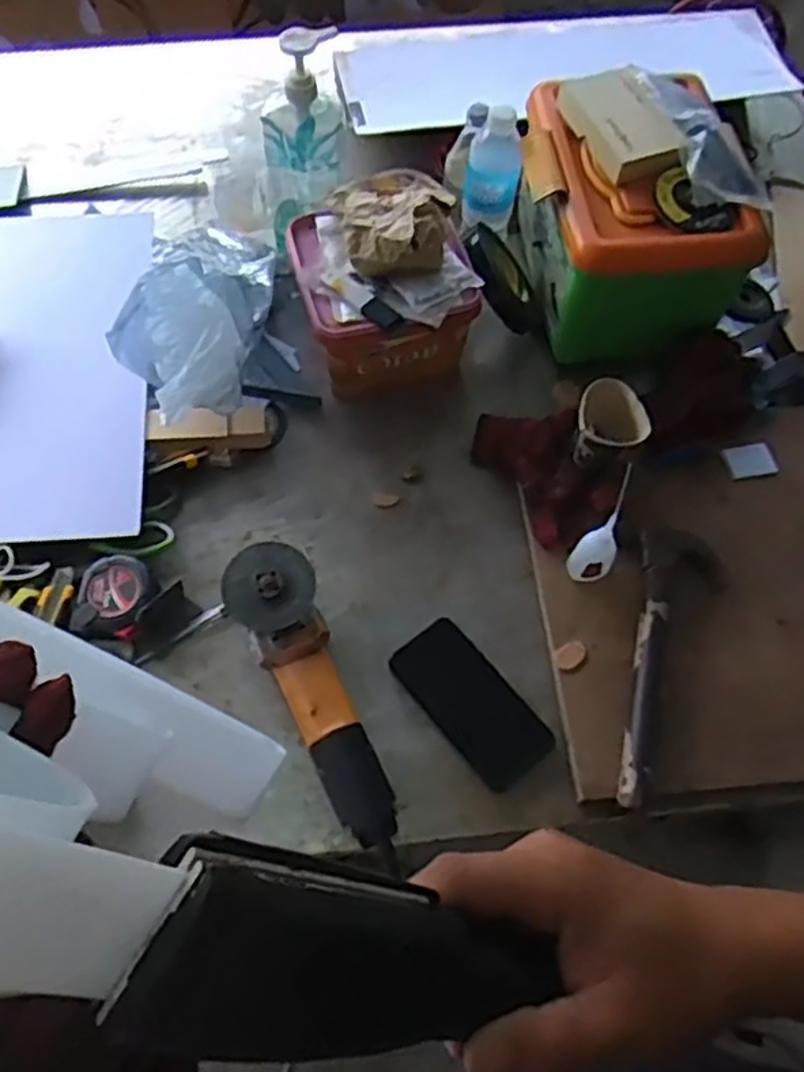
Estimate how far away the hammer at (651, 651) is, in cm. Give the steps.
Edges: (666, 527), (642, 808)
Real span parallel to the image plane: about 27.1 cm
Apparent span = sqrt((666 - 642)^2 + (808 - 527)^2) = 282 px
Focal length: about 830 px
Distance = focal length * real span / apparent span = 830 * 27.1 / 282 = 79.8 cm
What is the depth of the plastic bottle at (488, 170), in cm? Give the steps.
Edges: (505, 105), (485, 225)
Real span parallel to the image plane: about 14.2 cm
Apparent span = sqrt((505 - 485)^2 + (225 - 105)^2) = 122 px
Distance = focal length * real span / apparent span = 830 * 14.2 / 122 = 96.6 cm
